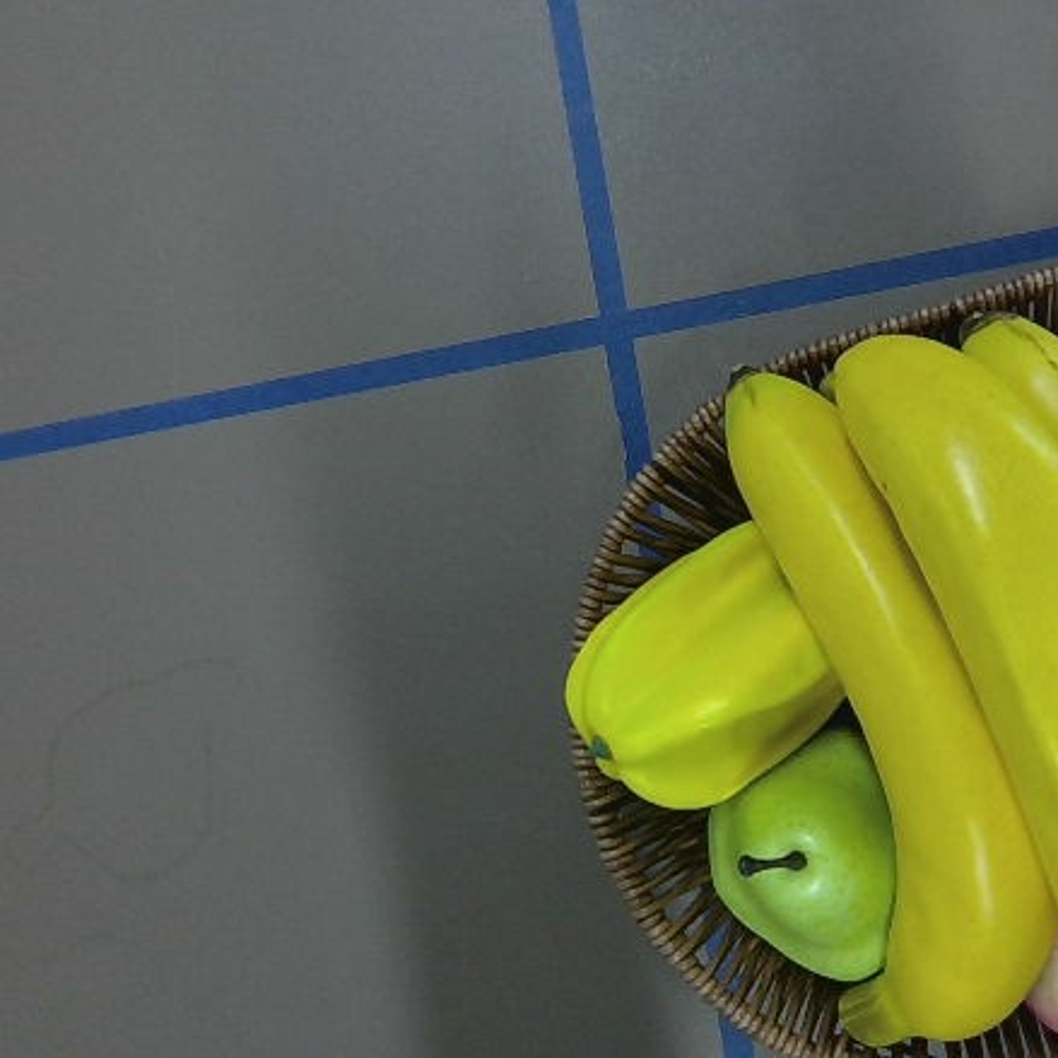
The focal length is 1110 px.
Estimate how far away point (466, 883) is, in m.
0.39
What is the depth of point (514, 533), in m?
0.39
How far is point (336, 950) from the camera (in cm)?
38.9
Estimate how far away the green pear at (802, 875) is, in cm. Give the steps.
Actual size ≈ 6.0 cm
Edges: (802, 750), (802, 967)
Size in the image = 967 - 750 = 217 px
Distance from the camera = focal length × actual size / size in the image = 1110 × 6.0 / 217 = 30.7 cm
